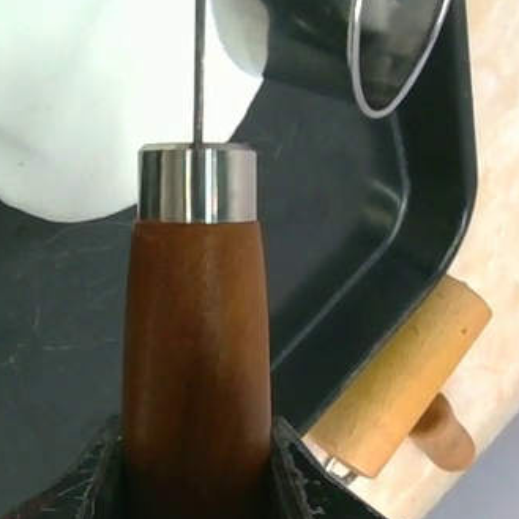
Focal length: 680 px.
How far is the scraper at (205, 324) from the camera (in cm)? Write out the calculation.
Physical size ≈ 2.5 cm
Edge pixels: (125, 324), (268, 324)
Size in pixels = 268 - 125 = 143 px
Distance = focal length * physical size / size in pixels = 680 * 2.5 / 143 = 11.9 cm
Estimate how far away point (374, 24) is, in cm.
18.2
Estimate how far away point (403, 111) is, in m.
0.253
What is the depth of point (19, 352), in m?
0.191
